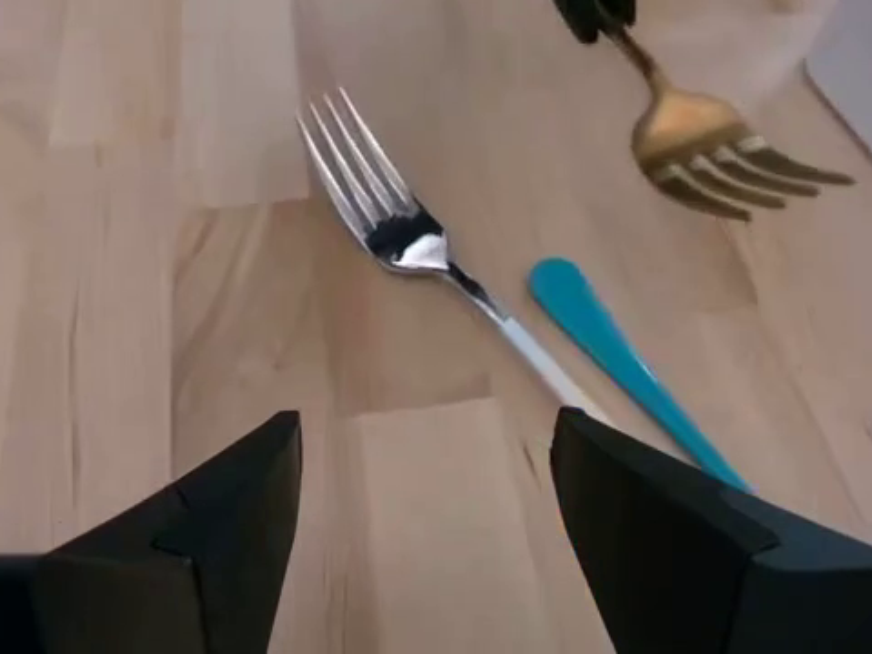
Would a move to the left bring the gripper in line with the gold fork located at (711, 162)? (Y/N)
N
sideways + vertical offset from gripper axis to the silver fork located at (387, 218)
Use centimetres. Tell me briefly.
Move 0.8 cm left and 2.2 cm up.
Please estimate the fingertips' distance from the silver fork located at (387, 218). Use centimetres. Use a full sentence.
The silver fork located at (387, 218) is located 10.3 cm from the end effector's fingertips.
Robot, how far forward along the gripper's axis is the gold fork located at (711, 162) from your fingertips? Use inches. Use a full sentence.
For the fingertips to be even with the gold fork located at (711, 162), the arm must advance 5.0 in.
